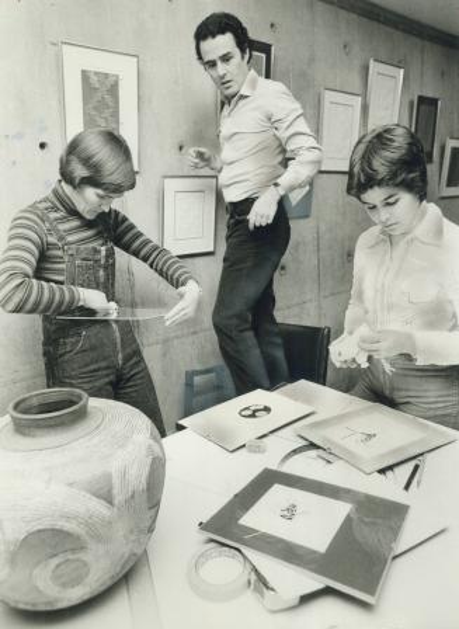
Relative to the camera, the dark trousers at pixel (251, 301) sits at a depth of 2.8 meters.
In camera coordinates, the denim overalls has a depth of 2.3 meters.
